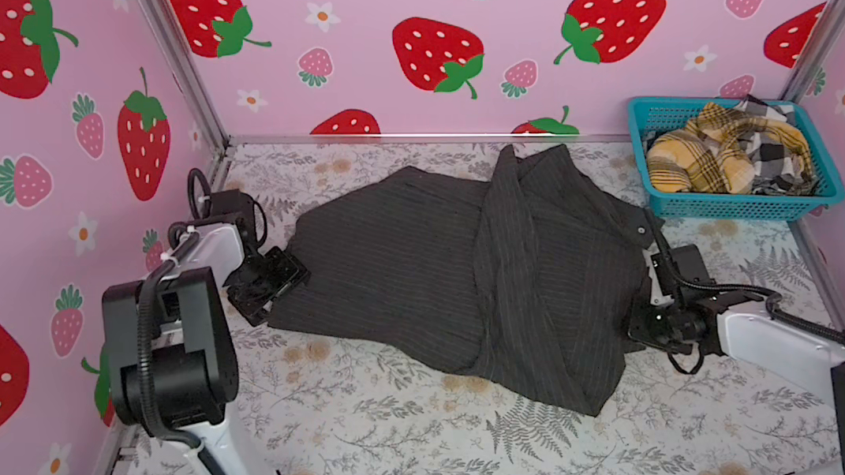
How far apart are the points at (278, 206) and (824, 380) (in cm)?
92.9
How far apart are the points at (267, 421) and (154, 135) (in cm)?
53.9
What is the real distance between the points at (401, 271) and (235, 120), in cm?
51.7
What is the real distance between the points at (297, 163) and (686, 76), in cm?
80.8
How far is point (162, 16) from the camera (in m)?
1.004
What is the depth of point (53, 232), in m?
0.796
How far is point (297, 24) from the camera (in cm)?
106.3
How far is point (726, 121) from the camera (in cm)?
114.2
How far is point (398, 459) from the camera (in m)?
0.831
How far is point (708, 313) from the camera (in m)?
0.667
